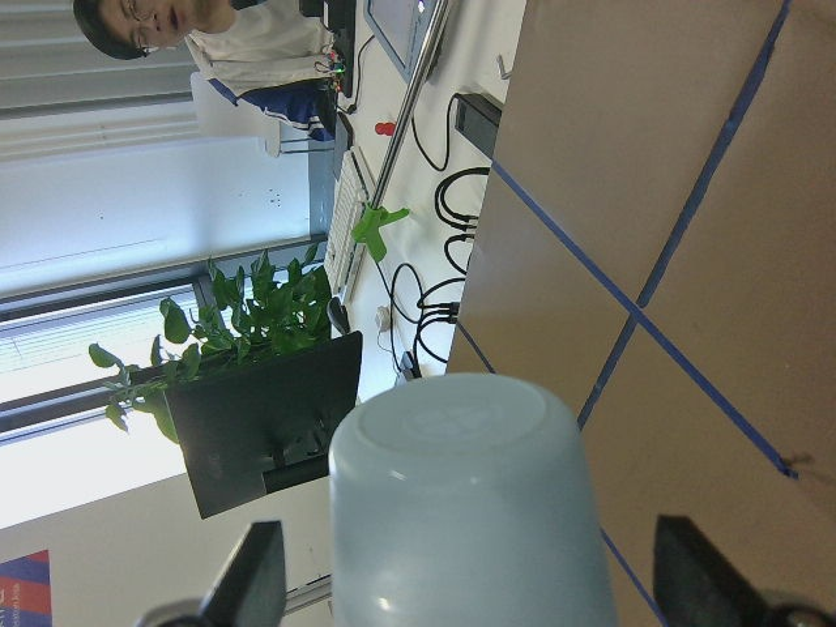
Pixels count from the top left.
- How far is the white IKEA cup from the end of the gripper fingers, in centimeters?
= 4.9
